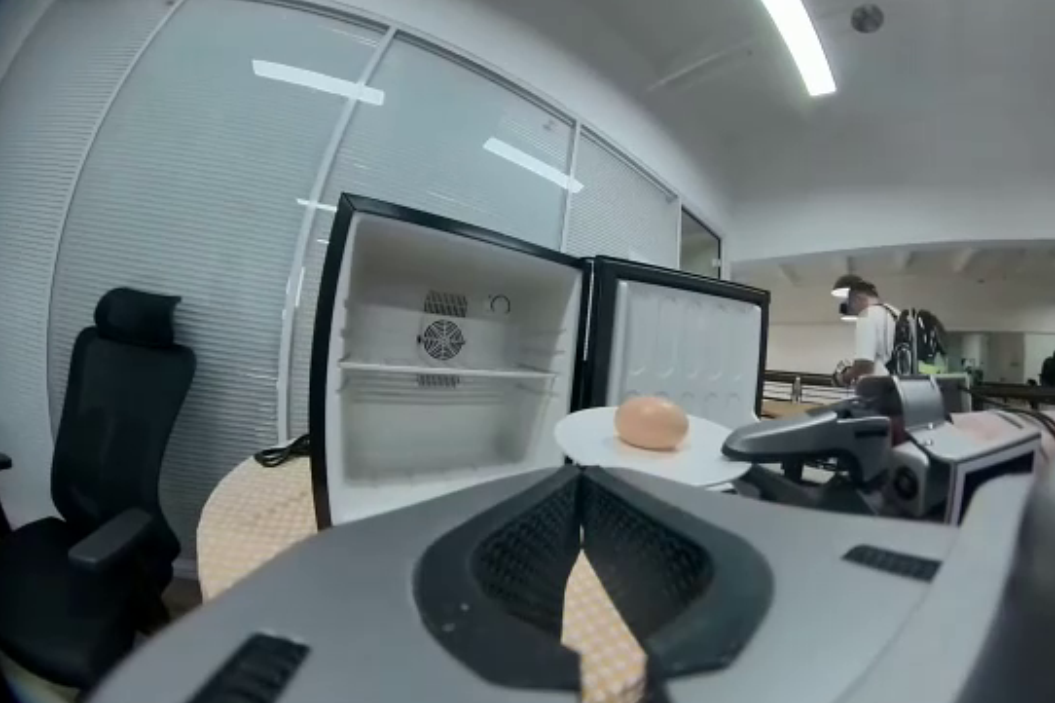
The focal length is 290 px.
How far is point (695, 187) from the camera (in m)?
2.411
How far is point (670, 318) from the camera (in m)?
0.537
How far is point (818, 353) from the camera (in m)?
2.588
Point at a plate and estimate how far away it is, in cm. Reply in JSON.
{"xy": [596, 441], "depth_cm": 21.7}
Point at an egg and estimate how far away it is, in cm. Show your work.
Position in the image: (653, 421)
Edges: (616, 423), (688, 423)
Apparent span = 688 - 616 = 72 px
True span ≈ 5.5 cm
Distance = focal length × true span / apparent span = 290 × 5.5 / 72 = 22.2 cm
